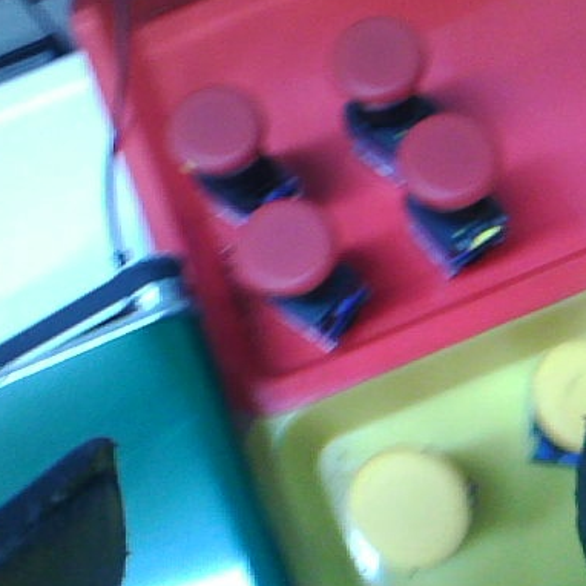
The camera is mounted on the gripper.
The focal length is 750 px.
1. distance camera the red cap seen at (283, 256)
The depth is 26.6 cm.
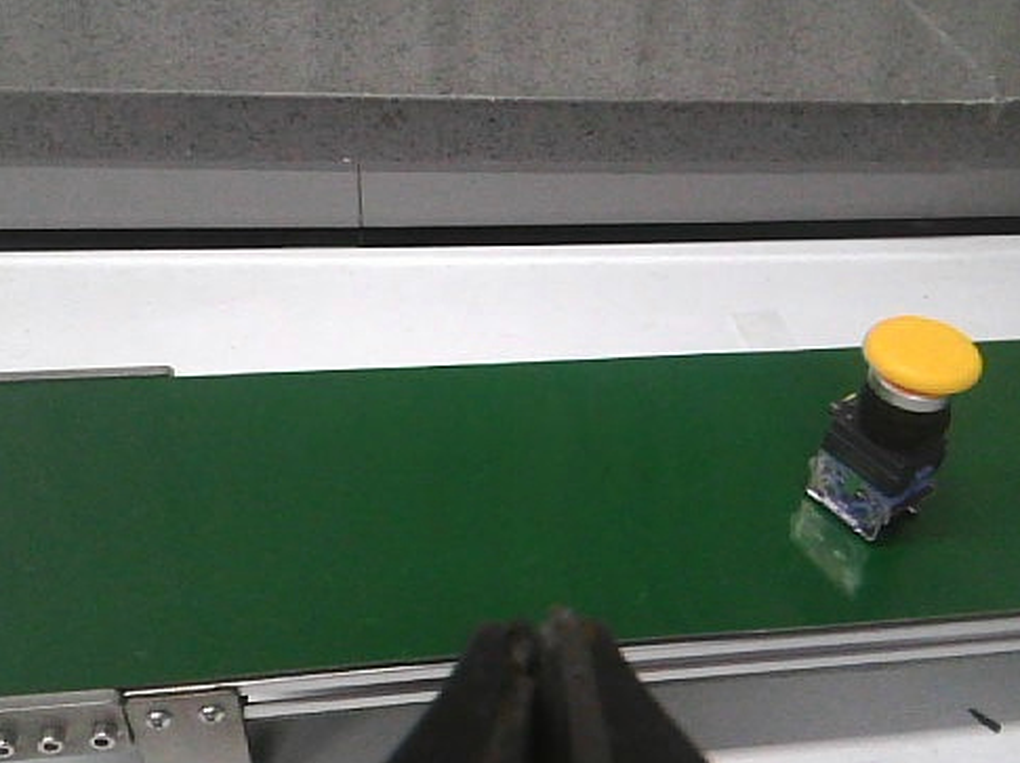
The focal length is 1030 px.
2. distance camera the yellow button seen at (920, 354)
The depth is 34.9 cm.
